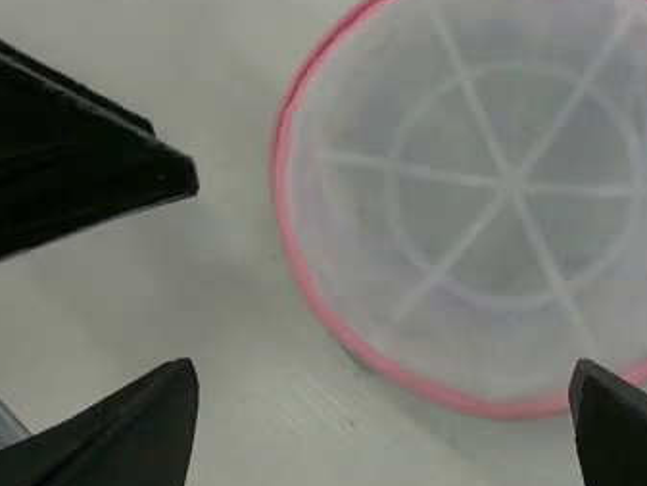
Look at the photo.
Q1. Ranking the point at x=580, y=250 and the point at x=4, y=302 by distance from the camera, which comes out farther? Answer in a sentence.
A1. For the point at x=580, y=250 versus the point at x=4, y=302, the deeper object is the point at x=4, y=302.

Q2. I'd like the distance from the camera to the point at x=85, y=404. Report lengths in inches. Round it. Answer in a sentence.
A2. In this image, the depth of the point at x=85, y=404 is roughly 17 inches.

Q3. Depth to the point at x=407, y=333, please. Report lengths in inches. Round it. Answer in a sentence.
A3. The point at x=407, y=333 has a depth from the camera of 10 inches.

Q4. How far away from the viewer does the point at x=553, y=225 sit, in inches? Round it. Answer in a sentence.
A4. Measured from the camera, the point at x=553, y=225 is 10 inches away.

